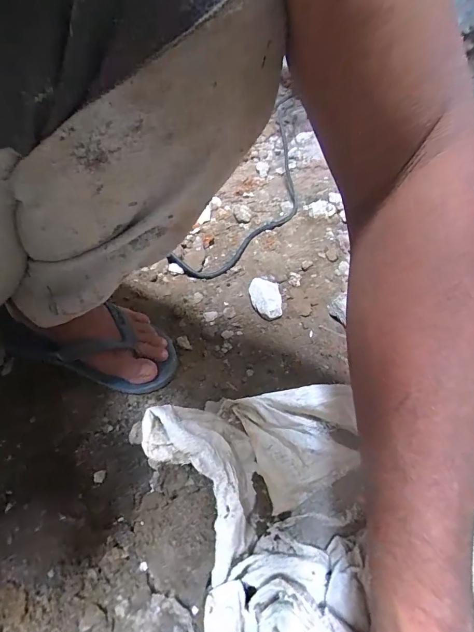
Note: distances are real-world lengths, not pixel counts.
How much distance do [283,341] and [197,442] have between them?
269mm

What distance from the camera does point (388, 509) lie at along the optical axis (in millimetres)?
167

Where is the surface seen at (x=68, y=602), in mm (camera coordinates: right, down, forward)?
(-147, 250, 302)

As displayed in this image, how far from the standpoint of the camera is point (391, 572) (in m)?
0.159

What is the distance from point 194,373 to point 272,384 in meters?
0.108

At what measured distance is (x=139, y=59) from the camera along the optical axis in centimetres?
13.1

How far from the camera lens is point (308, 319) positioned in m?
0.544

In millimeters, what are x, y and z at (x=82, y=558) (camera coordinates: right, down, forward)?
(-147, 231, 330)

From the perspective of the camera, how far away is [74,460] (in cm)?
39.5

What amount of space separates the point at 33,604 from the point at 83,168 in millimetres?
360

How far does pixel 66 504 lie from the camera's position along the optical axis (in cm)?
35.9

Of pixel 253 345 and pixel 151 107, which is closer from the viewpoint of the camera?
pixel 151 107

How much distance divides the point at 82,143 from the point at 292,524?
1.167ft

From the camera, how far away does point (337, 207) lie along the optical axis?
2.186 ft

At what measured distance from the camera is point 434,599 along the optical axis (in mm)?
148

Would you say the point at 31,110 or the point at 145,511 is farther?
the point at 145,511

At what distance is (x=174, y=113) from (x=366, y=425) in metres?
0.185

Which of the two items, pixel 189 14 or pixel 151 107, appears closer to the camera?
pixel 189 14

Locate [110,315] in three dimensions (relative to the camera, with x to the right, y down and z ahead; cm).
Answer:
(-17.1, 0.0, 46.7)

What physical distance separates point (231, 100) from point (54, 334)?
1.272 ft

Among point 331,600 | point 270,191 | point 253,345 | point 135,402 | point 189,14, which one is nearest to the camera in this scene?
point 189,14

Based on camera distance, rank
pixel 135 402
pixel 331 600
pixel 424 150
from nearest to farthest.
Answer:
pixel 424 150
pixel 331 600
pixel 135 402

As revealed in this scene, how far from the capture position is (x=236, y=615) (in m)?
0.276
